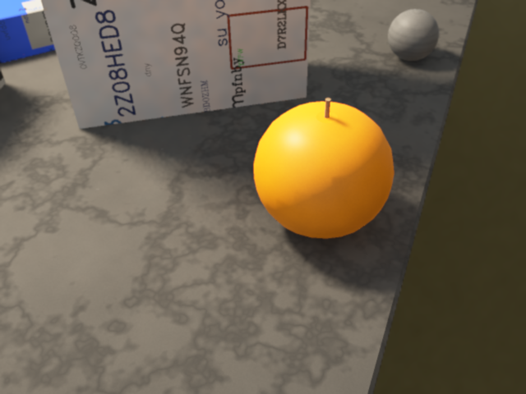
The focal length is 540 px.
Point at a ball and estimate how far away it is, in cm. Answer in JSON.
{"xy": [413, 34], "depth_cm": 41.9}
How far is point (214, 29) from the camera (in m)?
0.356
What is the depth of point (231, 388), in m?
0.238
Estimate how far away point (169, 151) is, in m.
0.363
